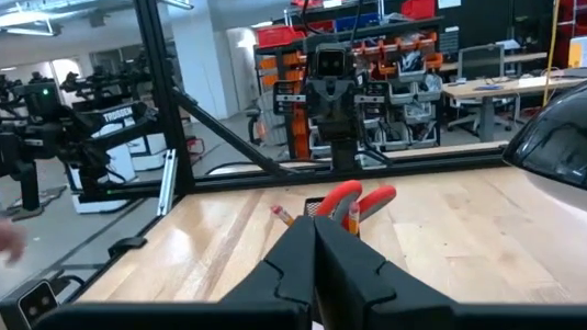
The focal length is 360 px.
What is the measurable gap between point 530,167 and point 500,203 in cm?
35.7

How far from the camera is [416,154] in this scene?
81.9cm

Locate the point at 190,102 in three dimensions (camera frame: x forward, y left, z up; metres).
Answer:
(0.754, 0.221, 0.134)

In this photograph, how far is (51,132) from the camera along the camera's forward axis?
0.730 m

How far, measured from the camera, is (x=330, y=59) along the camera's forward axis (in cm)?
57.2

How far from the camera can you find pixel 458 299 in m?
0.364

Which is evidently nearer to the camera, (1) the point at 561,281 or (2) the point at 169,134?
(1) the point at 561,281

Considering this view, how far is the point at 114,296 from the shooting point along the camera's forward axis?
43.7cm

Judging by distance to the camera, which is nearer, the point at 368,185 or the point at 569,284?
the point at 569,284

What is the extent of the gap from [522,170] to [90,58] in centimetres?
544.2

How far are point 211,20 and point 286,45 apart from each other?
253.6 cm

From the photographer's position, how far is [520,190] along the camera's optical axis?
1.934 feet

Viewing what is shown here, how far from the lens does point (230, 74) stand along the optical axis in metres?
4.970

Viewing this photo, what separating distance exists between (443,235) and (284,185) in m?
0.354

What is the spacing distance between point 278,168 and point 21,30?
17.965 ft

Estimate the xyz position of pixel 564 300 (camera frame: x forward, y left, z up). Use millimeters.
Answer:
(344, -255, -128)

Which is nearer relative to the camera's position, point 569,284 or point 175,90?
point 569,284

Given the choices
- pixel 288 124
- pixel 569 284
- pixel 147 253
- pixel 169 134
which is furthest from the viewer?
pixel 288 124

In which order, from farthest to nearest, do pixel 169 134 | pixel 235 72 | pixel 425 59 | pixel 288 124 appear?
pixel 235 72, pixel 288 124, pixel 425 59, pixel 169 134

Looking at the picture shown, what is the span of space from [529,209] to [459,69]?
12.084ft

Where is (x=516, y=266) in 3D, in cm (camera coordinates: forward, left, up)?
(40.1, -24.5, -11.3)

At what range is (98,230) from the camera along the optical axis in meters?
2.802

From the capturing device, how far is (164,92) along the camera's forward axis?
74.0cm
